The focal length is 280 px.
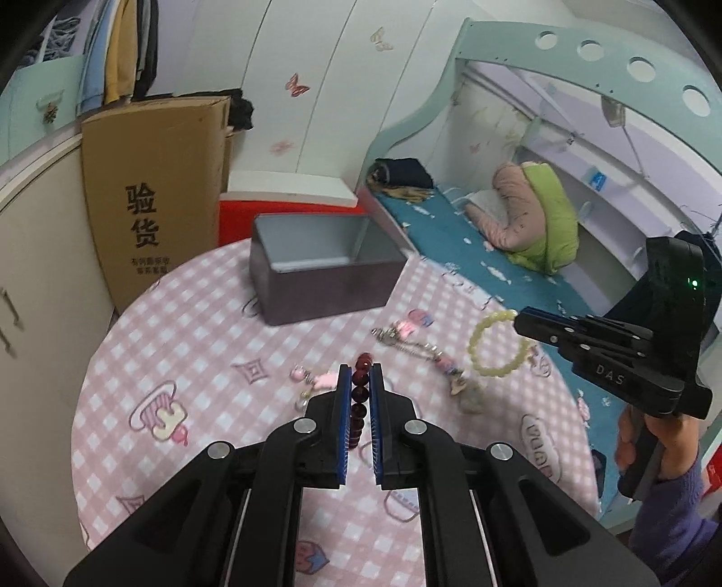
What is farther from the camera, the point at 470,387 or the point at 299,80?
the point at 299,80

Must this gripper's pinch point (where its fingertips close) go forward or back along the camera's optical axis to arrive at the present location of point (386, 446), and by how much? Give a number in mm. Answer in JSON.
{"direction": "back", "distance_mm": 58}

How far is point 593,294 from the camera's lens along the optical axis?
1.352 m

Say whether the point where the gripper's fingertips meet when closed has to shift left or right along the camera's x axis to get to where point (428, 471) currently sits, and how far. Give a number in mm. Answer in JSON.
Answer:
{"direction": "right", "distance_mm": 17}

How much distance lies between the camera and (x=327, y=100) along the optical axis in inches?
46.59

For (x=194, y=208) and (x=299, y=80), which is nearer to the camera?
(x=194, y=208)

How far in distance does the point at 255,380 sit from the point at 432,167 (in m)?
1.840

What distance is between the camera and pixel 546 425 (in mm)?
262

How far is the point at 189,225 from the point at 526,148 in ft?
7.337

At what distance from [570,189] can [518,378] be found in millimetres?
1787

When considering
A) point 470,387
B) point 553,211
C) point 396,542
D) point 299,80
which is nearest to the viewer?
point 396,542

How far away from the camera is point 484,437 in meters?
0.234

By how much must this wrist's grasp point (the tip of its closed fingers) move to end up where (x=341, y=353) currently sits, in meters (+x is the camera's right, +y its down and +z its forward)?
(-0.020, 0.013, 0.133)

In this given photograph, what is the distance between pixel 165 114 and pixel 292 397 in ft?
2.469

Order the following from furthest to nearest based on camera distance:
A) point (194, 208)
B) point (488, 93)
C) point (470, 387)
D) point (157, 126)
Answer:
point (488, 93)
point (194, 208)
point (157, 126)
point (470, 387)

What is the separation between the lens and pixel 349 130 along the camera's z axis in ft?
4.426

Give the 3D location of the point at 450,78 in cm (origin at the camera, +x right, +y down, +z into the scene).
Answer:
(51.8, -132.6, 119.3)

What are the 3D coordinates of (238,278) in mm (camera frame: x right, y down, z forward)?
(-139, -27, 290)

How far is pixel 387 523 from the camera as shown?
158 millimetres

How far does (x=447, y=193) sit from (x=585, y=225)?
3.191 ft

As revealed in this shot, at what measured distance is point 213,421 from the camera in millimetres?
176

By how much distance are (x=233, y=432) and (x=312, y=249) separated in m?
0.230

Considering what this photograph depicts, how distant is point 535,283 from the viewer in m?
1.283

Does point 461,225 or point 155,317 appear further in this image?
point 461,225

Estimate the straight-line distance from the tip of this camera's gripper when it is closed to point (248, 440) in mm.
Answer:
117

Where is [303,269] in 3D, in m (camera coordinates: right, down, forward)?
(-0.049, -0.027, 0.227)

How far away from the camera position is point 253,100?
1.046 m
